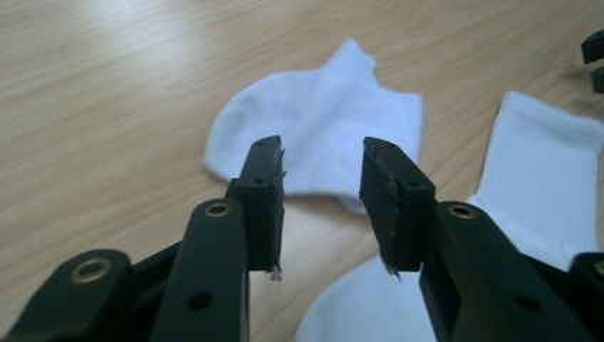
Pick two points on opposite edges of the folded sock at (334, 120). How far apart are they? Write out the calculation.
Actual size ≈ 11.7 cm
Endpoints: (235, 96), (418, 142)
Apparent size = √((418 - 235)² + (142 - 96)²) = 189 px
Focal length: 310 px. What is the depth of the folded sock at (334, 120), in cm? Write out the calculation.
Depth = focal length × actual size / apparent size = 310 × 11.7 / 189 = 19.2 cm
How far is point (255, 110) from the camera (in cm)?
19.6
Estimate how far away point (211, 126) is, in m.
0.20
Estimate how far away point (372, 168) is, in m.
0.10
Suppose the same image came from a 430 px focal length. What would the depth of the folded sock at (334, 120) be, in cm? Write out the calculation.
Depth = focal length × actual size / apparent size = 430 × 11.7 / 189 = 26.6 cm
